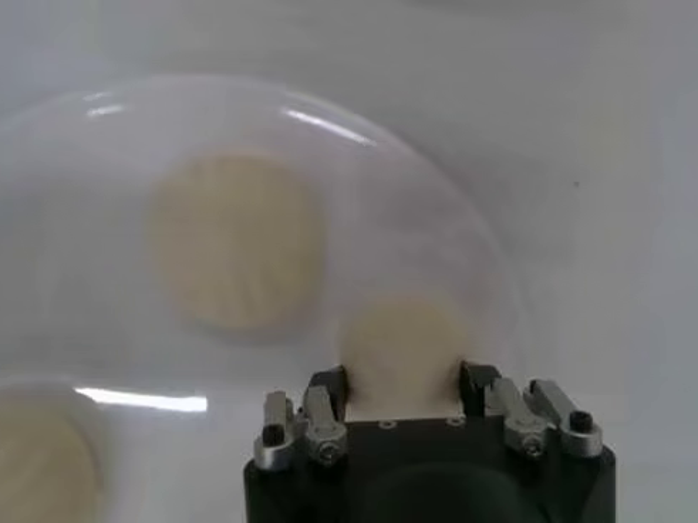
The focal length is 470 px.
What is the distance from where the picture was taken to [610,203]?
29.3cm

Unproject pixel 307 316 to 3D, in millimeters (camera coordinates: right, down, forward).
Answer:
(-21, 29, 246)

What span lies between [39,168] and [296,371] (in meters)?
0.150

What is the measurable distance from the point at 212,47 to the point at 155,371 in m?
0.169

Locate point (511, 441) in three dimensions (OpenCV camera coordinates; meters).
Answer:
(0.053, 0.058, 0.147)

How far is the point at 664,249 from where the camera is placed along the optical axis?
298mm

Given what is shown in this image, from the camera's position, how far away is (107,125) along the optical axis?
221 millimetres

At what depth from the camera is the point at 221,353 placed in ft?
0.781

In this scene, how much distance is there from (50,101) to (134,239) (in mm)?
79

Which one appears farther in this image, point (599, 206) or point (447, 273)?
point (599, 206)

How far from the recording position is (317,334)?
247 millimetres

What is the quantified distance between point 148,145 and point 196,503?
0.174 metres

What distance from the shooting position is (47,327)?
0.222m

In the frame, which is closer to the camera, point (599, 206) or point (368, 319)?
point (368, 319)

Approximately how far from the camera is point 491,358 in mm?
260

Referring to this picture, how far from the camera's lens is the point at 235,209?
9.35 inches
